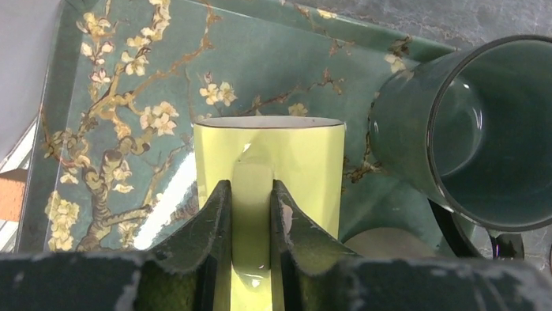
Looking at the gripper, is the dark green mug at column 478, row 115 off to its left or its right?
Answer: Right, no doubt.
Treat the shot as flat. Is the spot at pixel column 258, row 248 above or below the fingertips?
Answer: In the shot, the spot at pixel column 258, row 248 is below the fingertips.
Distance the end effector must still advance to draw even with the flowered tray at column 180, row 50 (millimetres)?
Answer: Around 116 millimetres forward.
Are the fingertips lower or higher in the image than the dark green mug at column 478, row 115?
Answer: In the image, the fingertips appear lower than the dark green mug at column 478, row 115.
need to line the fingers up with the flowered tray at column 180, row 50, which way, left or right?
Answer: Left for the flowered tray at column 180, row 50.
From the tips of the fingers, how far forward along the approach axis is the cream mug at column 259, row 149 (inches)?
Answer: Still 0.6 inches.
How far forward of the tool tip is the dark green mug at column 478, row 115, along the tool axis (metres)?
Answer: 0.080 metres or so.
